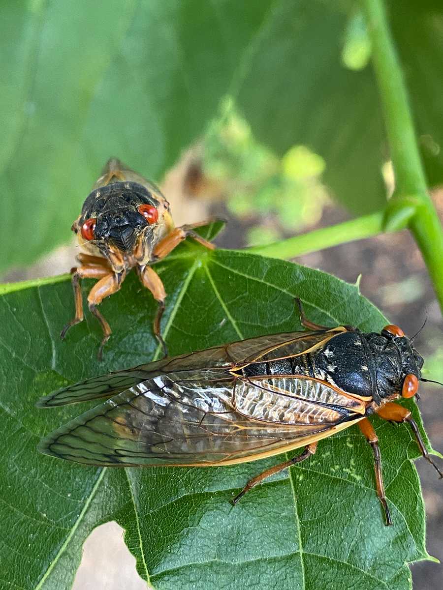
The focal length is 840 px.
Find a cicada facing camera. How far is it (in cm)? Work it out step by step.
Position in the image: (124, 239)
Opposite edges: (100, 356), (137, 174)
Span in pixels = √((137 - 100)² + (356 - 174)²) = 186 px
True span ≈ 1.9 cm
Distance from the camera = focal length · true span / span in pixels = 840 · 1.9 / 186 = 8.6 cm
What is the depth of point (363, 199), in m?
0.121
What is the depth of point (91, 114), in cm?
9.2
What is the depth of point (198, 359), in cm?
7.8
